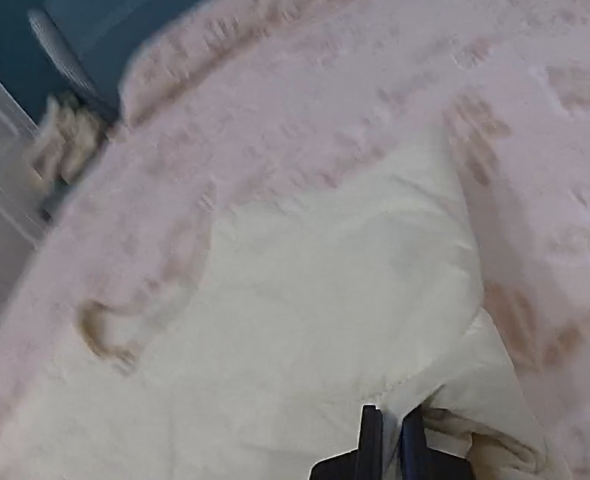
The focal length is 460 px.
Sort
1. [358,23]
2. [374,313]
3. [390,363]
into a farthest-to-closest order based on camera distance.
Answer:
[358,23] → [374,313] → [390,363]

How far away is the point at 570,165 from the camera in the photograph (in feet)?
0.76

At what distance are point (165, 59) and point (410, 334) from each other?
4.040ft

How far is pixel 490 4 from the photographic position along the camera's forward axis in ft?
1.62

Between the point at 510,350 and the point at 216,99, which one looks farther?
the point at 216,99

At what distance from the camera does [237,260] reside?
31.3 cm

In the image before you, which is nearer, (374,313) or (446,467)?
(446,467)

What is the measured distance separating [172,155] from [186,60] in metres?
0.56

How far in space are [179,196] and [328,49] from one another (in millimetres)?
324

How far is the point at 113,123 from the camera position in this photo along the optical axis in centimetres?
168.7

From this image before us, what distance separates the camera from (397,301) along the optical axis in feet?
0.66

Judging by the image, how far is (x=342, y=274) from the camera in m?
0.24

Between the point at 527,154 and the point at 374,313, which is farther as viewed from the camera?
the point at 527,154

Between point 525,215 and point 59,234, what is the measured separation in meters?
0.99

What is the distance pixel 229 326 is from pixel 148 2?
152.7 centimetres

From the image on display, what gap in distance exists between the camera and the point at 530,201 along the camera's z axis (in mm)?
231

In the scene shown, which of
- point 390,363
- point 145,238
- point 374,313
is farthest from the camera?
point 145,238

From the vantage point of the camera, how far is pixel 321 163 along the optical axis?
0.40 metres

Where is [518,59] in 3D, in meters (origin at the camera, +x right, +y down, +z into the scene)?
(0.185, -0.165, 0.354)

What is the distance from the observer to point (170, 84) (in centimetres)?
120.4

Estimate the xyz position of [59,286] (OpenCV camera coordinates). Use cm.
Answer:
(-38.4, 6.0, 68.2)

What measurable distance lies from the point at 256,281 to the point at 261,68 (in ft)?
2.16

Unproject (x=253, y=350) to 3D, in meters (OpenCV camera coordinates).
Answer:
(-0.023, 0.058, 0.245)
